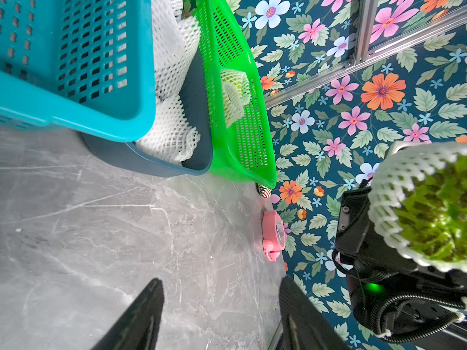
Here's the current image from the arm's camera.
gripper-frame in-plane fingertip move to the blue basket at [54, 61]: left 16.1 centimeters and up 9.6 centimeters
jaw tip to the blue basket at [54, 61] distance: 23.9 centimeters
